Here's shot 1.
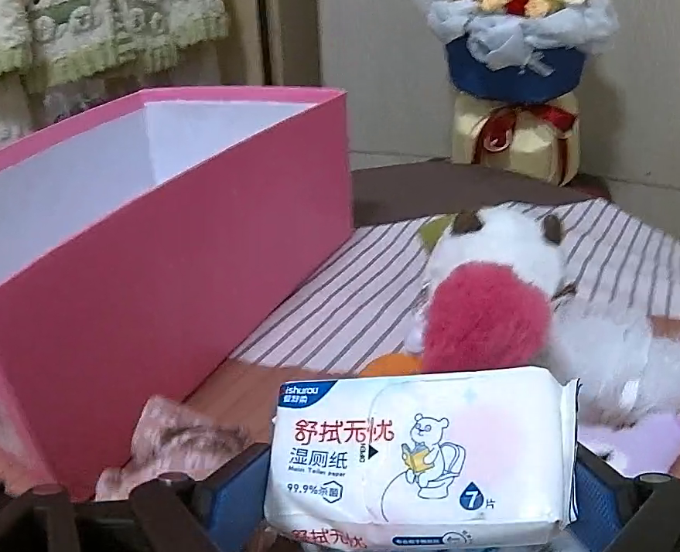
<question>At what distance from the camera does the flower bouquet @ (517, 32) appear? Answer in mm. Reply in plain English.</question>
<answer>The distance from the camera to the flower bouquet @ (517, 32) is 637 mm.</answer>
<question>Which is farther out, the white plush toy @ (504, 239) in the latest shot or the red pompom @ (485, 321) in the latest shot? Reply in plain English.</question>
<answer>From the camera's viewpoint, the farther of the white plush toy @ (504, 239) in the latest shot and the red pompom @ (485, 321) in the latest shot is the white plush toy.</answer>
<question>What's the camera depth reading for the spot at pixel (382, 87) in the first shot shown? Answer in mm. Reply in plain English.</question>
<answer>From the lens, the spot at pixel (382, 87) in the first shot shown is about 1037 mm away.</answer>
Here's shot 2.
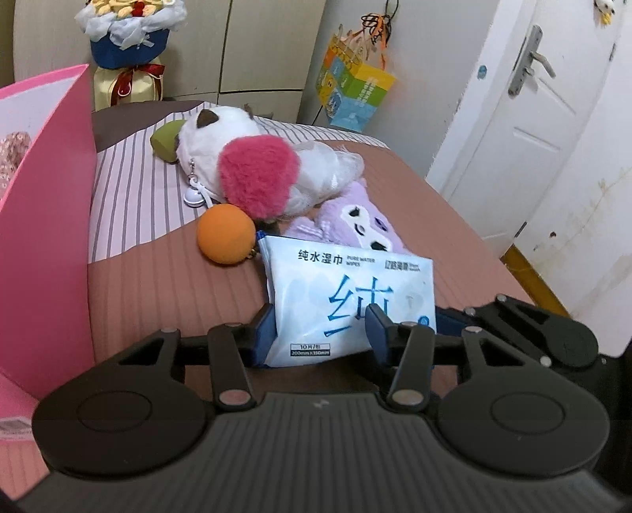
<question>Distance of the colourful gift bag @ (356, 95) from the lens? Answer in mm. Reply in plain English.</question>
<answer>The depth of the colourful gift bag @ (356, 95) is 677 mm.</answer>
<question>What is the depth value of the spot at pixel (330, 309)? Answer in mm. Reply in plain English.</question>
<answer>The image puts the spot at pixel (330, 309) at a depth of 153 mm.</answer>
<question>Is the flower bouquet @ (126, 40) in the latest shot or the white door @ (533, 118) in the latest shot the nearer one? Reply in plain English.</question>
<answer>Comparing how far the flower bouquet @ (126, 40) in the latest shot and the white door @ (533, 118) in the latest shot are from the camera, the nearer is the flower bouquet.</answer>
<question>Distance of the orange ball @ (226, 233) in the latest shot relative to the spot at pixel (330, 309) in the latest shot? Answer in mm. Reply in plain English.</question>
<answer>The spot at pixel (330, 309) in the latest shot and the orange ball @ (226, 233) in the latest shot sit about 81 mm from each other.</answer>
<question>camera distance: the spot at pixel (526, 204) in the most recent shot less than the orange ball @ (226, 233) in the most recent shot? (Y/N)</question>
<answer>N.</answer>
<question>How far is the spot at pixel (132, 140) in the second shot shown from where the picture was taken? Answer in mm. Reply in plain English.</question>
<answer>Along the camera's viewing axis, the spot at pixel (132, 140) in the second shot shown is 280 mm out.</answer>
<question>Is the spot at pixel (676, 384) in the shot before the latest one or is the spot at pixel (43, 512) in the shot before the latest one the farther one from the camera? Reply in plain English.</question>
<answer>Of the spot at pixel (676, 384) in the shot before the latest one and the spot at pixel (43, 512) in the shot before the latest one, the more distant from the viewpoint is the spot at pixel (676, 384) in the shot before the latest one.</answer>
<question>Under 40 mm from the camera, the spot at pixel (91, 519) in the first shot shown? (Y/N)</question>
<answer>N.</answer>
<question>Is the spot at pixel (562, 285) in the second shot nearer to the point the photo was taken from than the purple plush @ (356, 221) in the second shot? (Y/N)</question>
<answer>N.</answer>
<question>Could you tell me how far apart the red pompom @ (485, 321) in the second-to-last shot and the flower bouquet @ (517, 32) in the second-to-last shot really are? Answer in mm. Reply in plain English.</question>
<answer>A string stretched from the red pompom @ (485, 321) in the second-to-last shot to the flower bouquet @ (517, 32) in the second-to-last shot would measure 552 mm.</answer>
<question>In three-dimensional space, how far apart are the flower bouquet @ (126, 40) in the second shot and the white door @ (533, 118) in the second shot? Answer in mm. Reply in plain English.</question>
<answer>From the flower bouquet @ (126, 40) in the second shot to the white door @ (533, 118) in the second shot it is 1097 mm.</answer>
